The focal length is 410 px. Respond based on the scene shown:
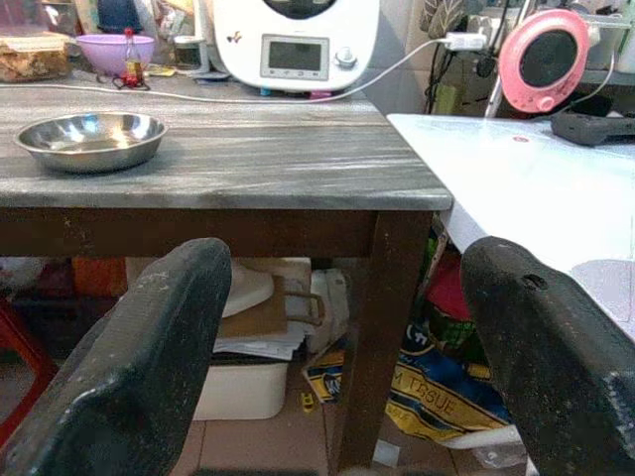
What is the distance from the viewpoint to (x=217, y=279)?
0.091 meters

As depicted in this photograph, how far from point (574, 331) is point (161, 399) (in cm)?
6.6

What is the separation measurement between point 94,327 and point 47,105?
664mm

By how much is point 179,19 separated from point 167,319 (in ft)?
3.116

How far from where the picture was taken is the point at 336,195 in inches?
14.86

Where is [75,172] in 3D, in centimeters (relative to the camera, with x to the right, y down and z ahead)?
(-22.9, -5.8, 37.2)

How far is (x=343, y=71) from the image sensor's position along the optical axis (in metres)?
0.697

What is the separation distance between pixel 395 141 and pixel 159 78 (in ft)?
1.695

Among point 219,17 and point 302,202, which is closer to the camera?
point 302,202

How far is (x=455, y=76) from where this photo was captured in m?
0.887

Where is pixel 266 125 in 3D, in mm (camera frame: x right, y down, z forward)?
(-76, -152, 560)

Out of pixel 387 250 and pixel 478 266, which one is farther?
pixel 387 250

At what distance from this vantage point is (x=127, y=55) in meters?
0.749

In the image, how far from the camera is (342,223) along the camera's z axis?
41.3 centimetres

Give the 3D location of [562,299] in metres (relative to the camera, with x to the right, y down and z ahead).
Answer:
(0.042, 0.011, 0.069)

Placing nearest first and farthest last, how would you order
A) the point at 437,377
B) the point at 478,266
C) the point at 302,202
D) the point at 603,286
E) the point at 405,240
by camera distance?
1. the point at 478,266
2. the point at 603,286
3. the point at 302,202
4. the point at 405,240
5. the point at 437,377

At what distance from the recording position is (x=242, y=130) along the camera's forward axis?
532 millimetres

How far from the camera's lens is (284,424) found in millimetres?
938

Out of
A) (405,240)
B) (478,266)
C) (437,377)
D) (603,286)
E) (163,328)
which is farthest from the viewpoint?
(437,377)

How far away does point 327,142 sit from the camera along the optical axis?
20.03 inches

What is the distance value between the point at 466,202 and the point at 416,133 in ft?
0.805

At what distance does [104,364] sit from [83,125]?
46.4 centimetres

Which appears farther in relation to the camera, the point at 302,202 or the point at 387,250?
the point at 387,250
